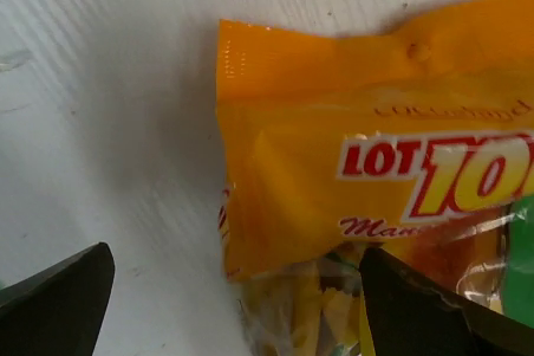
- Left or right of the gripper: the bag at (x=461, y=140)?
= right
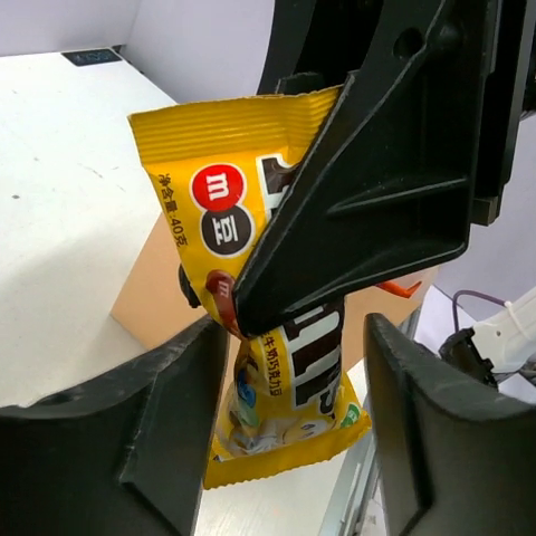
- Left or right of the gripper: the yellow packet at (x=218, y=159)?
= left
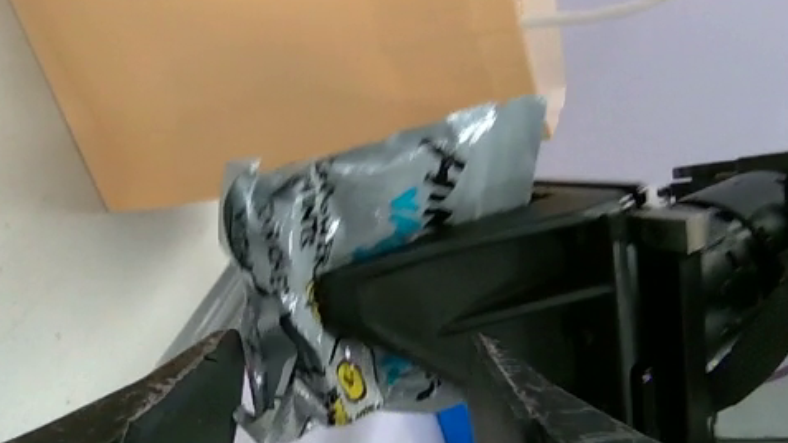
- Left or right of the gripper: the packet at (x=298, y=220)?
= left
